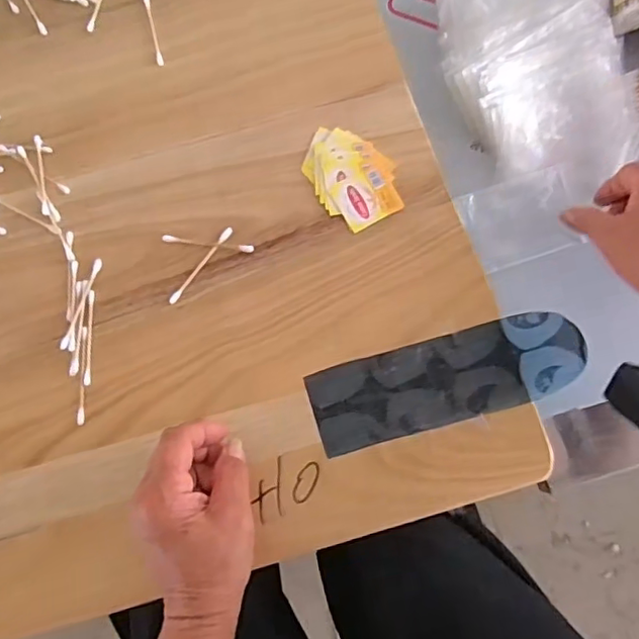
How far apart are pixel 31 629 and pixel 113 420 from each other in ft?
0.518

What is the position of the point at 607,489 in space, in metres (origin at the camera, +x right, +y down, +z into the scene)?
(0.416, 0.246, 0.851)

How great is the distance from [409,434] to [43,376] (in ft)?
0.865

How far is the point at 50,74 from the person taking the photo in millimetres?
491

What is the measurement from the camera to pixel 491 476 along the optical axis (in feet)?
1.288

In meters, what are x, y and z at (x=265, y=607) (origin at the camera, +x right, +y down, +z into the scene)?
(-0.039, 0.210, 0.429)

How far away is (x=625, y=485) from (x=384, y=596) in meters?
0.598

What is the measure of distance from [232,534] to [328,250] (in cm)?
20.9

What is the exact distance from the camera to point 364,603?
419 mm

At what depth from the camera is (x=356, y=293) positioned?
0.429m

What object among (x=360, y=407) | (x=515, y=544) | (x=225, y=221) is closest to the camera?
(x=360, y=407)

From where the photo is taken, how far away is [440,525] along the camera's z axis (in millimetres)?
423

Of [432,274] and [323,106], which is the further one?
[323,106]

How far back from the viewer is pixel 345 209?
0.442 m

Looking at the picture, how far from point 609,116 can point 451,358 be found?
0.241 m

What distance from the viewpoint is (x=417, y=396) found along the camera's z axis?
0.410m

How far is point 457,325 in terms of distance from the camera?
41.7 cm

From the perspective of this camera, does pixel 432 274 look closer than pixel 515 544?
Yes

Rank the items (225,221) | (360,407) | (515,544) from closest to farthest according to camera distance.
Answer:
(360,407), (225,221), (515,544)

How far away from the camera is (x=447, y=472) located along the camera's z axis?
391 millimetres

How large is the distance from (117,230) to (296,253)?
0.142 meters

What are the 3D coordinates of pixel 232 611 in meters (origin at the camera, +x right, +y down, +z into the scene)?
(-0.050, 0.167, 0.338)
